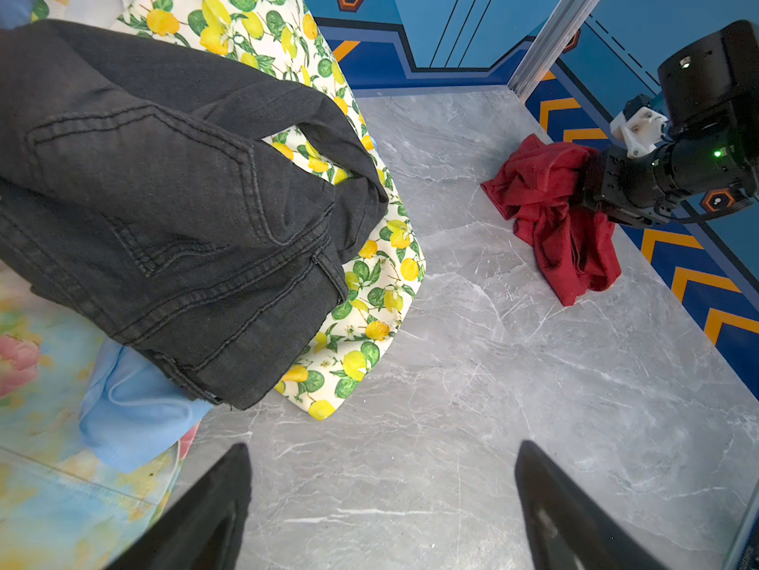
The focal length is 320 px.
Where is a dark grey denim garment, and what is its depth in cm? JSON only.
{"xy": [110, 172], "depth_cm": 16.6}
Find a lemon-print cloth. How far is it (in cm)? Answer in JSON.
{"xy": [260, 30], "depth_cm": 30.8}
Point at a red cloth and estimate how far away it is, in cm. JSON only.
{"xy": [532, 188], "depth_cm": 44.4}
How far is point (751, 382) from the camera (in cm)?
56.0
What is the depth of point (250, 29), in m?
0.302
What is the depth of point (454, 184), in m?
0.491
